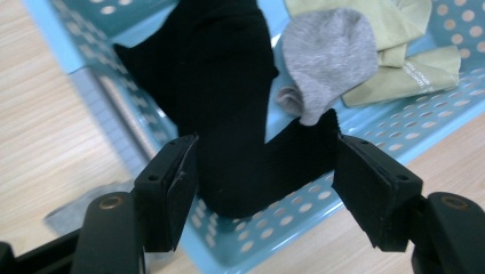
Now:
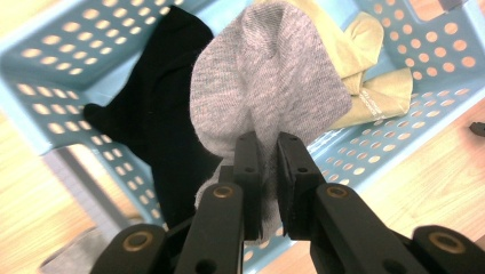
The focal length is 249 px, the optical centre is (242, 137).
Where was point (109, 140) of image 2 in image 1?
[135, 88]
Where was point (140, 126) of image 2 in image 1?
[170, 76]
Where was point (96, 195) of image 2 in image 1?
[126, 128]
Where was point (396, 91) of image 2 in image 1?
[443, 66]
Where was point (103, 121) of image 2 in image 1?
[134, 59]
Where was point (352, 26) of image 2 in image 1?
out of view
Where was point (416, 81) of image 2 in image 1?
[463, 60]
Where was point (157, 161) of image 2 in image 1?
[185, 118]
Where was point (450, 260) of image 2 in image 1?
on the gripper
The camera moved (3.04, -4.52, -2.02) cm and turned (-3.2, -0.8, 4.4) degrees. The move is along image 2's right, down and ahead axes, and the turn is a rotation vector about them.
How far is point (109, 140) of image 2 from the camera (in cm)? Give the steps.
Same point in image 1: (135, 88)
Lens distortion: small
Corrected for the turn = (135, 88) rotated by (3.2, 0.8, -4.4) degrees = (134, 82)
Parallax in y = 82 - 140 = -58 px
Pixels from centre = 82 - 137 = -55 px
Depth = (focal length * move down - pixels from centre * move ahead) / parallax = (249 * (-4.52) - (-55) * (-2.02)) / (-58) = (-1125.48 - 111.1) / (-58) = -1236.58 / (-58) = 21.3 cm
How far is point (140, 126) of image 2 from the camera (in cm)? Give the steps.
Same point in image 1: (170, 76)
Lens distortion: small
Corrected for the turn = (170, 76) rotated by (3.2, 0.8, -4.4) degrees = (168, 67)
Parallax in y = 67 - 126 = -59 px
Pixels from centre = 67 - 137 = -70 px
Depth = (focal length * move down - pixels from centre * move ahead) / parallax = (249 * (-4.52) - (-70) * (-2.02)) / (-59) = (-1125.48 - 141.4) / (-59) = -1266.88 / (-59) = 21.5 cm
